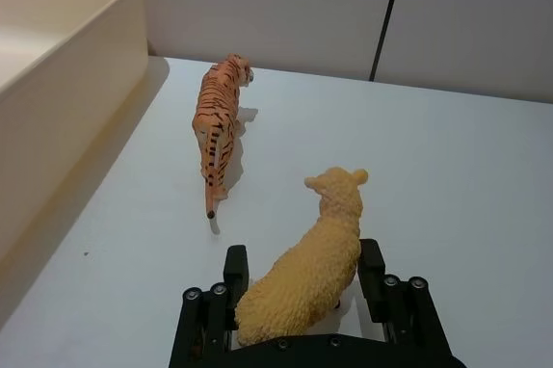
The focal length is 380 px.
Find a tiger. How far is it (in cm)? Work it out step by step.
Location: (219, 118)
Edge pixels: (194, 130), (234, 139)
Size in pixels = √((234 − 194)² + (139 − 130)²) = 41 px
Real size ≈ 2.3 cm
Depth = focal length × real size / size in pixels = 380 × 2.3 / 41 = 21.3 cm
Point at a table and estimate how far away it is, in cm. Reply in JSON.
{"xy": [449, 167], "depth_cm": 28.7}
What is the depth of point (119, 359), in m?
0.159
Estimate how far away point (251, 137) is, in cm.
28.6
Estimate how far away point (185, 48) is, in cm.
35.9
